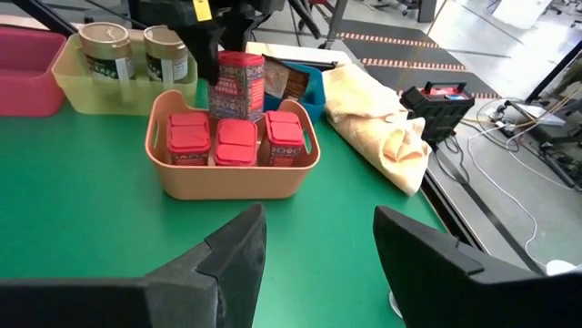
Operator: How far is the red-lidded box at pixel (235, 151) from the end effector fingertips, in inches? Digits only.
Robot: 9.5
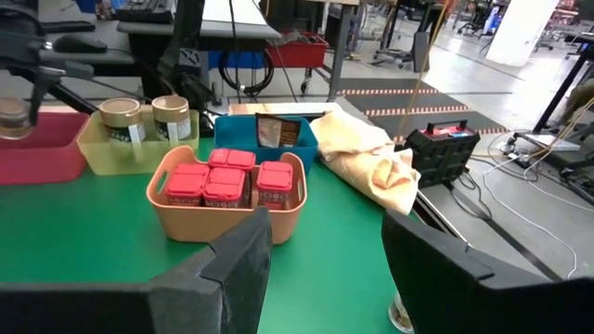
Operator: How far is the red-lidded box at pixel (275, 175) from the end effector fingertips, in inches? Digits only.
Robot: 12.5
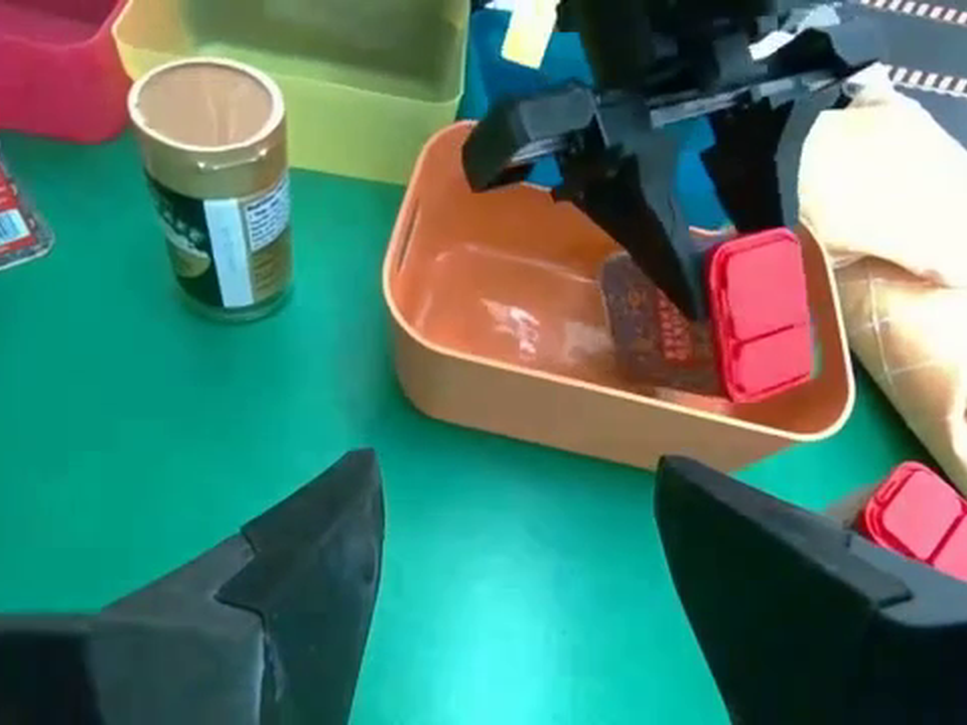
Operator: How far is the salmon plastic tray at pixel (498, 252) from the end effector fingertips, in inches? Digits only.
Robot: 11.2
